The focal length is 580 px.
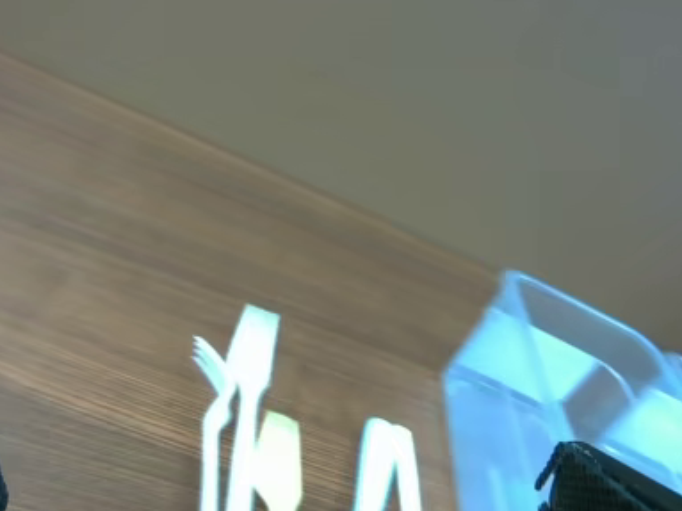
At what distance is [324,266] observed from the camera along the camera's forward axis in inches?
20.16

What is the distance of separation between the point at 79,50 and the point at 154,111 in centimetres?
9.1

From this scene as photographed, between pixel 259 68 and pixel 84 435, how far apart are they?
1.335ft

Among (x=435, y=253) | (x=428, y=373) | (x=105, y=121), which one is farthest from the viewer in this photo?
(x=435, y=253)

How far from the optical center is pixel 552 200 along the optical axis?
65.4cm

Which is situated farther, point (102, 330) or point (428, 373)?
point (428, 373)

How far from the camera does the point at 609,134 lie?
616 millimetres

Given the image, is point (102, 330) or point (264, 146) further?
point (264, 146)

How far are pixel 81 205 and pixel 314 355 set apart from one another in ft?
0.663

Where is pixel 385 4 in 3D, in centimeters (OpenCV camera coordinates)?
(3.9, -23.0, 54.0)

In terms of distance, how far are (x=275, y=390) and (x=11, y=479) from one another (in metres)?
0.159

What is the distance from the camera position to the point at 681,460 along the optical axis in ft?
1.642

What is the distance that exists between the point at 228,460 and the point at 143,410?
2.04 inches

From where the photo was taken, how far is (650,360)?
1.455 ft

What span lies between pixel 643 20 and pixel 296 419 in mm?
482

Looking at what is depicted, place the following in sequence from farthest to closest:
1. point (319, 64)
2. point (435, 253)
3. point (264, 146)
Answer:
point (435, 253) > point (264, 146) > point (319, 64)

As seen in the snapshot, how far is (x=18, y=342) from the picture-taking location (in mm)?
285

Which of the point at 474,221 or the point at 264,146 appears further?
the point at 474,221

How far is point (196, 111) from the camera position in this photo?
1.919ft

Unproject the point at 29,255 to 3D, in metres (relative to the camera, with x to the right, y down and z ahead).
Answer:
(-0.194, 0.000, 0.341)

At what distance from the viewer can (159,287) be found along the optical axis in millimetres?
377

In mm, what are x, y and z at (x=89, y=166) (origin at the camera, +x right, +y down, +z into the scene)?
(-206, -73, 455)

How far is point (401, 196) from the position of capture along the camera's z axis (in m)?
0.646
